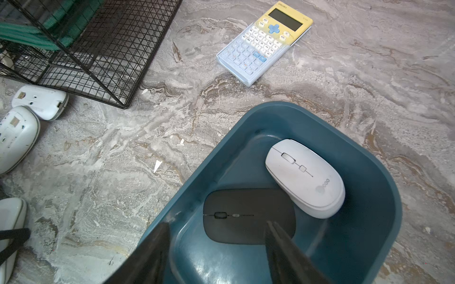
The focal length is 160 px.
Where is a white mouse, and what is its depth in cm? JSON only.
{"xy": [302, 173], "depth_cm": 19.2}
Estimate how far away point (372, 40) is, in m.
0.270
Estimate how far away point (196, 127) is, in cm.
25.5
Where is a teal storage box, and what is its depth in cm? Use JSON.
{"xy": [346, 243], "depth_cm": 16.4}
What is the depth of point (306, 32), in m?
0.289
